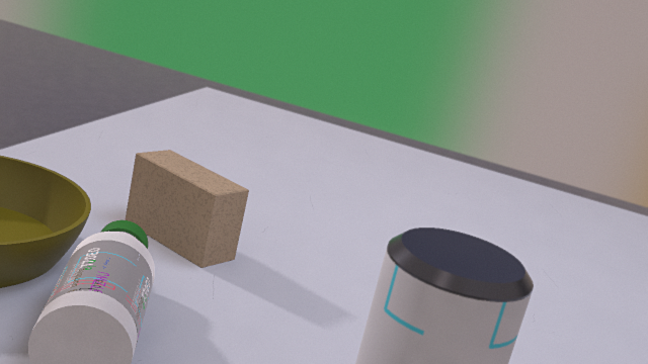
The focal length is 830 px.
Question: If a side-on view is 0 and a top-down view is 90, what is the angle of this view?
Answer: 17°

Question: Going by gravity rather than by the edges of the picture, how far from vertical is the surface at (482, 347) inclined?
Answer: 0°

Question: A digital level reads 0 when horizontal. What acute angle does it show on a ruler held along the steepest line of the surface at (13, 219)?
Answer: 0°

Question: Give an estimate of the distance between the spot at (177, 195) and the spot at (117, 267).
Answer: 5.5 in

